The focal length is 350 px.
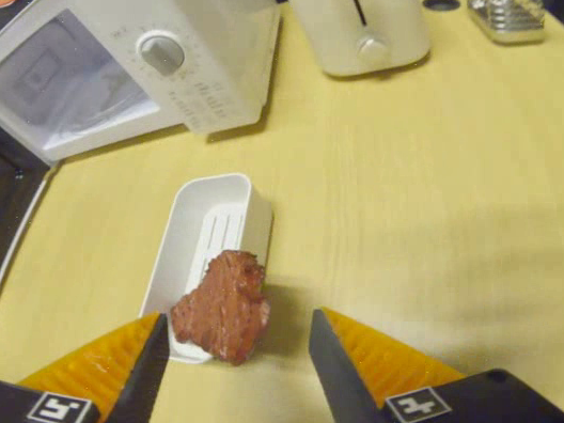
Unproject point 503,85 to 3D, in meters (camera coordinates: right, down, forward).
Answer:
(0.243, -0.139, 0.279)

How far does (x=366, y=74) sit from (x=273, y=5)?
8.81 inches

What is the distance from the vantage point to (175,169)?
14.75 inches

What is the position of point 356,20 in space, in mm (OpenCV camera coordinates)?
(81, -205, 276)

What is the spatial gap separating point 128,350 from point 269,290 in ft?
0.518

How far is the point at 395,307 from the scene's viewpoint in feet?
0.725

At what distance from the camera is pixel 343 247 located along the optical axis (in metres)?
0.261

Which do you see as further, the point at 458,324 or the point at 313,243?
the point at 313,243

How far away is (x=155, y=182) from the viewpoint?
37.7 centimetres

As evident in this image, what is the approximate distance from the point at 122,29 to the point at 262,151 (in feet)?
0.639

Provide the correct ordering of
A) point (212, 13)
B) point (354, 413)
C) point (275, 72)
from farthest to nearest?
point (275, 72) > point (212, 13) > point (354, 413)

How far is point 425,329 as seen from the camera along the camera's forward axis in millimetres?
204

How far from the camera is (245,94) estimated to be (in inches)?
12.13

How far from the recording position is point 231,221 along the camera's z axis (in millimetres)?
290

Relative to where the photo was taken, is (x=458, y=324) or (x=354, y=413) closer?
(x=354, y=413)

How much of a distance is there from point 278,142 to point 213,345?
24.4 cm

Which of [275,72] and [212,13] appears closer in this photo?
[212,13]

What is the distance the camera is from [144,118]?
38.5cm

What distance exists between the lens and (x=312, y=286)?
0.250 metres

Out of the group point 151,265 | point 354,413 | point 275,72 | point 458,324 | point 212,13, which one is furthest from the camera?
point 275,72

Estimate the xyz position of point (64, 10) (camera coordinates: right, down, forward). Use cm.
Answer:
(-20.2, -22.1, 22.0)

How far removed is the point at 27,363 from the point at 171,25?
1.458 ft

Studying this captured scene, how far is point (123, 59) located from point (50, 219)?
308 millimetres
